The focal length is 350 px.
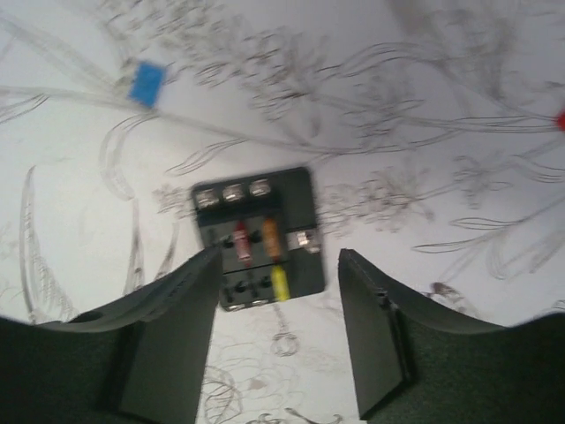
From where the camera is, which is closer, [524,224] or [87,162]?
[87,162]

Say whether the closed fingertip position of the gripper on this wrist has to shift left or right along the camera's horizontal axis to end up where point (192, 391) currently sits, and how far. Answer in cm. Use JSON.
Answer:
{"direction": "left", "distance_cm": 2.2}

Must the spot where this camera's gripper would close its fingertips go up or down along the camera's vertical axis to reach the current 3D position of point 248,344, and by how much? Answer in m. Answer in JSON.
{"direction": "down", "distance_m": 0.075}

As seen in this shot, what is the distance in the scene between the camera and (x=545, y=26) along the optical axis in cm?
18.6

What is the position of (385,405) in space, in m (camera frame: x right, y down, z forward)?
(0.024, 0.047, 0.084)

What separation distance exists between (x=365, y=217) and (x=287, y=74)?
3.82 inches

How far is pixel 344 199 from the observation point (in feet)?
0.693

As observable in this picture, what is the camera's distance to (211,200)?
0.197 m

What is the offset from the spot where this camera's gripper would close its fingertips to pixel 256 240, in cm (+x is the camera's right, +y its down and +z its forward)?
(-1.0, -0.3, 4.5)

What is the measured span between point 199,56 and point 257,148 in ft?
0.179

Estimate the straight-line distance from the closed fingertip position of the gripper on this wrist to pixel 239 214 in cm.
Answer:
5.2

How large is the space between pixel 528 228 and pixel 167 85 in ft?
0.811

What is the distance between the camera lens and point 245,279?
20.1 centimetres

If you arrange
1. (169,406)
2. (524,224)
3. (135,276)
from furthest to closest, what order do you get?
1. (524,224)
2. (135,276)
3. (169,406)

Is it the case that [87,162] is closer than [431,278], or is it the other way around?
[87,162]

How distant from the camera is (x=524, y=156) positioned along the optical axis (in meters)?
0.215

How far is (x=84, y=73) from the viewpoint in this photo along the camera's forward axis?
0.168m

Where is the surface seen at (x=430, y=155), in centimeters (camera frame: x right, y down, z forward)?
(8.7, -3.5, 20.7)

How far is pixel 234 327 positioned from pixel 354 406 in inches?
5.17

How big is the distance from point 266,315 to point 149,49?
6.82 inches

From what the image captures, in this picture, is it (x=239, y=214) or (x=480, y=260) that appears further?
(x=480, y=260)

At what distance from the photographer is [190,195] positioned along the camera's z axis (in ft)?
0.651

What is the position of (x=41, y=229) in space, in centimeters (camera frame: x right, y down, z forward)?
(-13.8, 0.9, 19.5)

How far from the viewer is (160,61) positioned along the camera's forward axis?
17.0cm

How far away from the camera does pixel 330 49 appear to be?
17.7 cm

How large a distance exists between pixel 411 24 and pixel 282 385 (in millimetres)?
255

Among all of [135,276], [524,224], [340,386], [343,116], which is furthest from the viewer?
[340,386]
